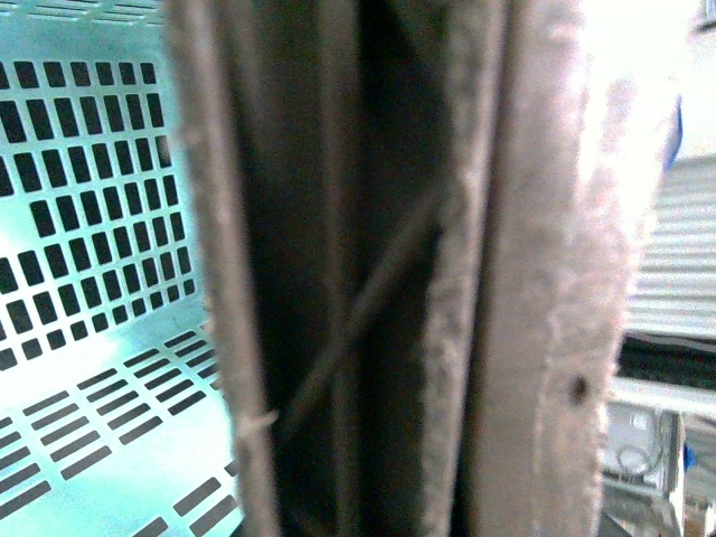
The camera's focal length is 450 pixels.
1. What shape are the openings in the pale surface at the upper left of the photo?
Rectangular with rounded corners
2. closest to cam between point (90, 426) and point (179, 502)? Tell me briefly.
In the depth comparison of point (90, 426) and point (179, 502), the closer one is point (179, 502).
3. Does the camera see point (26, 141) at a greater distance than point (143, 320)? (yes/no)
No.
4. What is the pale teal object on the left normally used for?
Holding or storing items
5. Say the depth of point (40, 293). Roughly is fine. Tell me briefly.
The distance between the lens and point (40, 293) is 0.26m.
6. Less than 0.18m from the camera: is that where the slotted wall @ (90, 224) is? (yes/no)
No.
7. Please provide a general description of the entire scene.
A dark, blurred part of the gripper fills the centre of the view. To its left is a pale teal plastic basket with rows of openings in its surfaces, and no items can be seen in the visible part of it. To the right, the blurred background contains pale grey ridged surfaces and small patches of blue.
